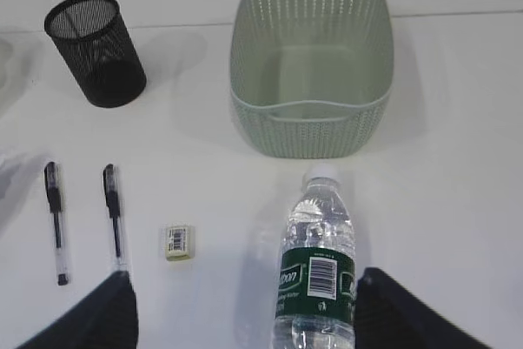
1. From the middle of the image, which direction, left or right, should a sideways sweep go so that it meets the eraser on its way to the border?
left
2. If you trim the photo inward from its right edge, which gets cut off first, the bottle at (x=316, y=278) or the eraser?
the bottle
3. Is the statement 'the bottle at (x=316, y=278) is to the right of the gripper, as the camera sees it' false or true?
true
